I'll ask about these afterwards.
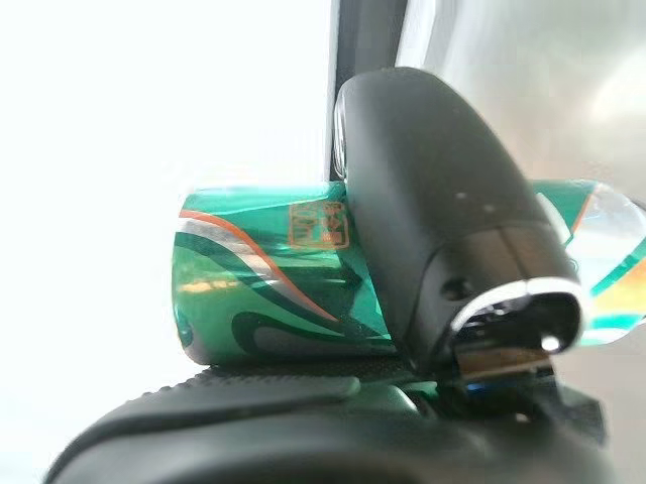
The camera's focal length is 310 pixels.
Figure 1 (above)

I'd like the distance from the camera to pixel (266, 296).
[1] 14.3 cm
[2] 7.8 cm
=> 2
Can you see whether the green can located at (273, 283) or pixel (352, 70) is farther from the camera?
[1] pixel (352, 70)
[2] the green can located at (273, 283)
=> 1
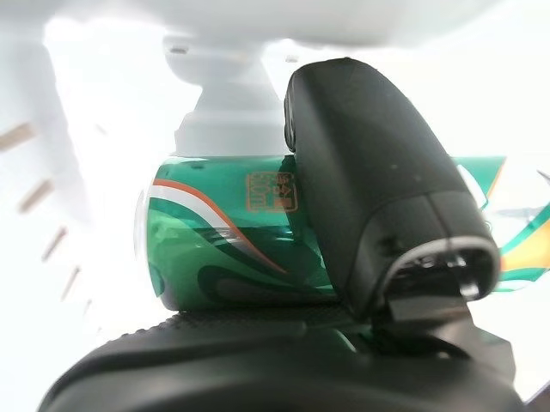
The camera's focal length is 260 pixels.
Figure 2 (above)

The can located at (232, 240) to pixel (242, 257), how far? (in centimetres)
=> 0.6 cm
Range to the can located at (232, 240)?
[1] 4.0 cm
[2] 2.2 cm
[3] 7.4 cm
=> 3
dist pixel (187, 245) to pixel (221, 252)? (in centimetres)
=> 1.0 cm
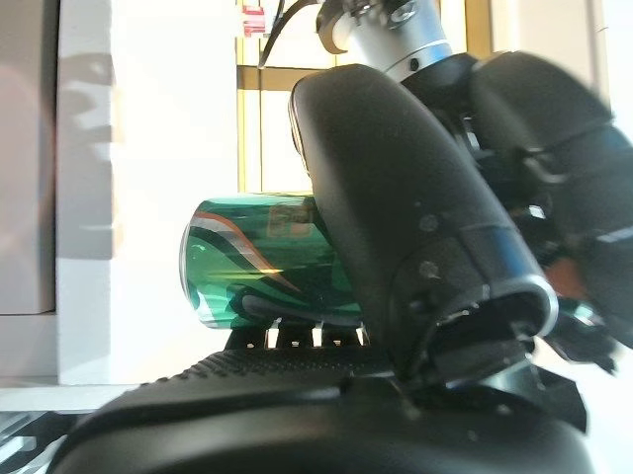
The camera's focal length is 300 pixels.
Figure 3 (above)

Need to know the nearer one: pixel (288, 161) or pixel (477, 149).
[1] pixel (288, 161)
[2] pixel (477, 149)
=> 2
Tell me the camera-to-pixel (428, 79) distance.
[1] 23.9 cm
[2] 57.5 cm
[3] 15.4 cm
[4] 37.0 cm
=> 3
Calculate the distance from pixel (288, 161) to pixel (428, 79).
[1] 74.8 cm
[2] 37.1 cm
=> 1
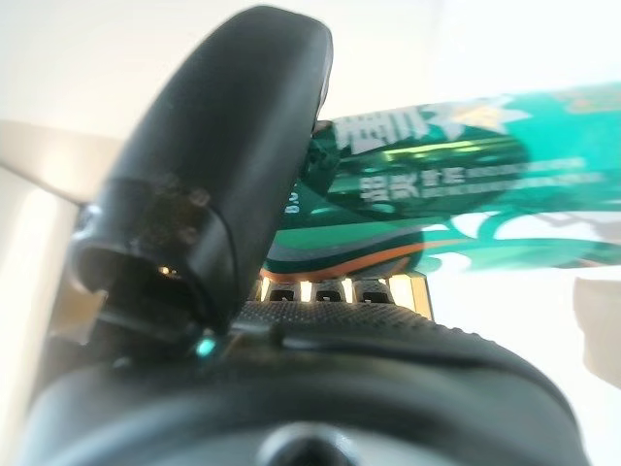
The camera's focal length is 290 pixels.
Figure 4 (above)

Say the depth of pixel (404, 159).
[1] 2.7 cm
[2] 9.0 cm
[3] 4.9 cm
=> 2
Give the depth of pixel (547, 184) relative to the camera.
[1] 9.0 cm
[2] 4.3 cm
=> 1
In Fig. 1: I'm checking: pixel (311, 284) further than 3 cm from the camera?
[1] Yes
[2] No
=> 1
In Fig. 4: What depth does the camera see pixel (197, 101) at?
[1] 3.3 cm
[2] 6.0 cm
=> 2
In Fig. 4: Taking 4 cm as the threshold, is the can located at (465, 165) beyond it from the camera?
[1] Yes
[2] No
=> 1
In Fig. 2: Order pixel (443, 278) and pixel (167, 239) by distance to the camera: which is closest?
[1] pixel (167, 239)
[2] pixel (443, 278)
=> 2
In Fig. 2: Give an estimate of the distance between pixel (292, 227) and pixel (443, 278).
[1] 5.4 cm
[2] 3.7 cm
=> 2
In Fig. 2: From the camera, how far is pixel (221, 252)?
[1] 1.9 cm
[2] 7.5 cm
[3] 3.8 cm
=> 2
